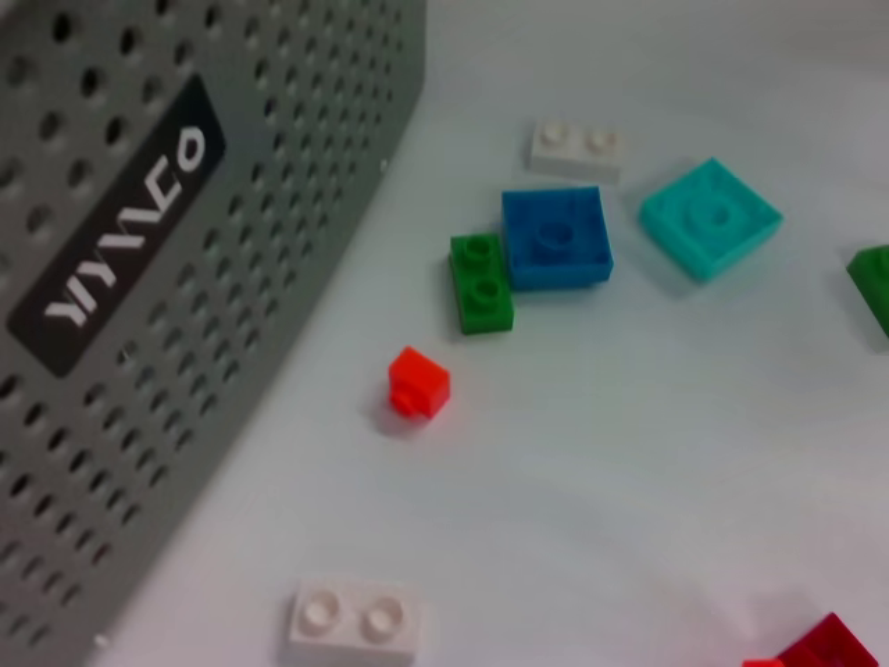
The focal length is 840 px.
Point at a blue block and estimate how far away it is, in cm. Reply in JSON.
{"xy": [557, 236], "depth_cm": 27.1}
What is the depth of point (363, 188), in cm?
25.9
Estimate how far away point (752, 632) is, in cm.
21.7
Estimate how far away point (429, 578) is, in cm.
22.4
